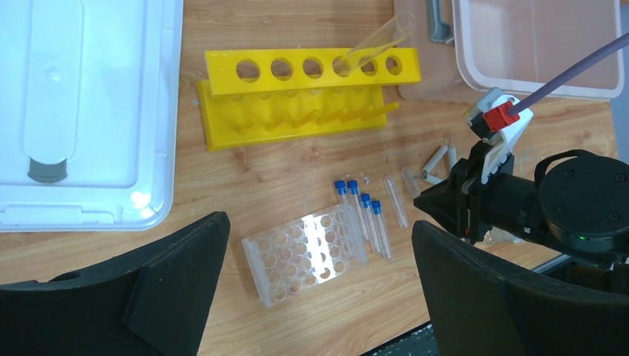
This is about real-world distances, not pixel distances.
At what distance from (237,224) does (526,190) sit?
0.983 feet

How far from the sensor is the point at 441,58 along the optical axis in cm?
35.3

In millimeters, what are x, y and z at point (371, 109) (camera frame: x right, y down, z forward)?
(64, -91, 404)

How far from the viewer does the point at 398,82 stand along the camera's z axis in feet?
1.15

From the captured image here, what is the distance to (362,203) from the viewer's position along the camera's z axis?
1.395 feet

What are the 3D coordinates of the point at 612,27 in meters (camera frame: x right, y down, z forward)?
(0.395, -0.208, 0.429)

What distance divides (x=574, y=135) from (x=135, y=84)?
0.75 meters

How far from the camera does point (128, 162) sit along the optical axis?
323 millimetres

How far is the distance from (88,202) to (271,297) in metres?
0.21

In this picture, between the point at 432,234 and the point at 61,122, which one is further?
the point at 61,122

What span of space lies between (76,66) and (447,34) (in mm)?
373

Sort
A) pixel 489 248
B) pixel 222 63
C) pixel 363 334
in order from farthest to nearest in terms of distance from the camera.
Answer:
pixel 489 248 → pixel 363 334 → pixel 222 63

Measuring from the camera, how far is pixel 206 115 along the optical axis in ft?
1.13

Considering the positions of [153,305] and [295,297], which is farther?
[295,297]

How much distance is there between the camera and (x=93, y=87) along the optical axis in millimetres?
313

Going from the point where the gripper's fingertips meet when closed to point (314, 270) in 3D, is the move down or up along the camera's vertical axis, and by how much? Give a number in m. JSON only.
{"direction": "down", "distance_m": 0.086}

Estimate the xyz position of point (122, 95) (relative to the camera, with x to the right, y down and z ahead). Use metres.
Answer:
(-0.201, -0.088, 0.323)

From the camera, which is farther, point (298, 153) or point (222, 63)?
point (298, 153)

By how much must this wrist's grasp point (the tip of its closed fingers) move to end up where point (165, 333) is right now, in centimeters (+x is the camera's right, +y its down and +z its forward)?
(-4.4, 2.6, -5.7)

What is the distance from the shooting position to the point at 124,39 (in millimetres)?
324

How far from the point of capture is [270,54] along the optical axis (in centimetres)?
29.4

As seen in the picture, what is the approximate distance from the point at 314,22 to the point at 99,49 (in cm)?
24.5

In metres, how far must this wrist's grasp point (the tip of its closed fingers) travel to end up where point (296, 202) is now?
0.25

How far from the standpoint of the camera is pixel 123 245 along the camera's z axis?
323 mm

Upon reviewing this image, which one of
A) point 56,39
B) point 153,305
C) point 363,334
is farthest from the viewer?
point 363,334

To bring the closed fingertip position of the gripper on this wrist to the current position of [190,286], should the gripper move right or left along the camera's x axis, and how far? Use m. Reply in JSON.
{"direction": "left", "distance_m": 0.043}

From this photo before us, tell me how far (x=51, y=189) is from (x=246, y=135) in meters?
0.19
